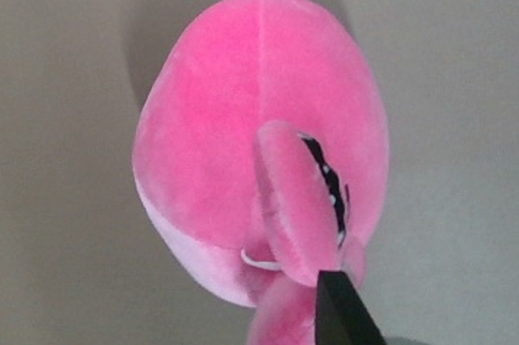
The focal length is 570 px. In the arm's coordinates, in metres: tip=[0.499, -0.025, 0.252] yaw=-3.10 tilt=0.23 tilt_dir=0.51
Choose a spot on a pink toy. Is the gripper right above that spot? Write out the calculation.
Pink toy: at (260, 151)
Where the gripper would land: (207, 186)
Gap right in the picture ~ 0.026 m
Gap up in the picture ~ 0.029 m
Picture right, in the arm's axes = (cos(yaw), sin(yaw)) = (cos(-3.10), sin(-3.10)) = (-0.999, -0.042)
Picture up, in the arm's axes = (-sin(yaw), cos(yaw)) = (0.042, -0.999)
Move = gap right * picture right + gap up * picture up = 0.026 * (-0.999, -0.042) + 0.029 * (0.042, -0.999) = (-0.025, -0.030) m
Goal = tip + move = (0.499, -0.025) + (-0.025, -0.030) = (0.474, -0.055) m
Length of the move = sqrt((-0.025)**2 + (-0.030)**2) = 0.039 m
Lined up (within 0.02 m)? 0.039 >= 0.02, so no
